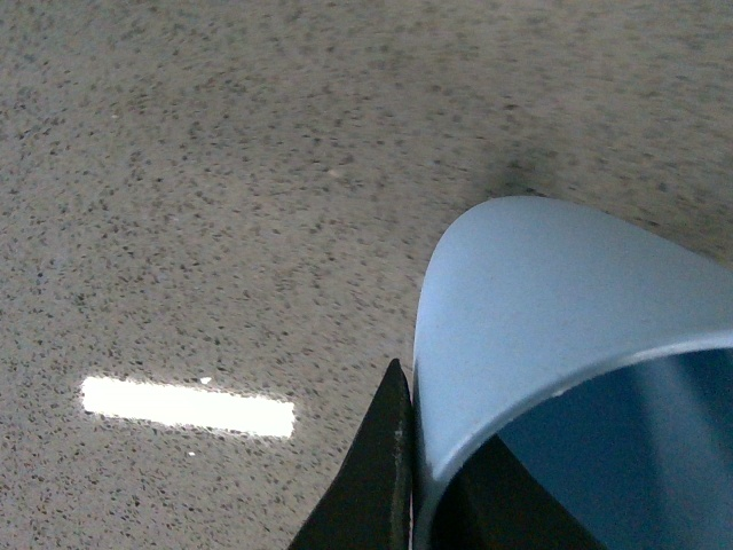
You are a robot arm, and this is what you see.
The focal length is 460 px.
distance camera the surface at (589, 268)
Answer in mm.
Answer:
80 mm.
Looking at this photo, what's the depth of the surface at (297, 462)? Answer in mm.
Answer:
208 mm.
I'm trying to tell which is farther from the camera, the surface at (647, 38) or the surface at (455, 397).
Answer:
The surface at (647, 38).
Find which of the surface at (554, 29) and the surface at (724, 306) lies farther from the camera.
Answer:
The surface at (554, 29).
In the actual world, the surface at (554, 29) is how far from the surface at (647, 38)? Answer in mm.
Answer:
33 mm.
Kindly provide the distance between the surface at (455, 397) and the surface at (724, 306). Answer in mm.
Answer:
39 mm.
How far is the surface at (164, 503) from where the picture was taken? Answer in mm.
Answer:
218 mm.
